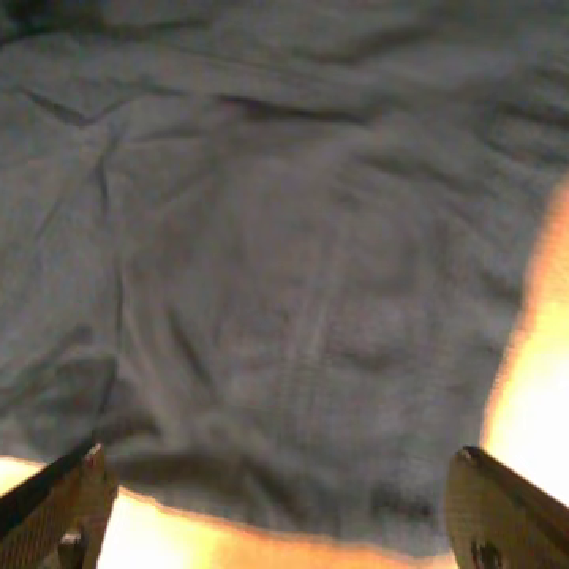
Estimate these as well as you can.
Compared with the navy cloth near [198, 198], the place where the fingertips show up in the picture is lower.
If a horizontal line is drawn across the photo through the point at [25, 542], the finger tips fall above it.
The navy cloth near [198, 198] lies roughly 23 cm from the fingertips.
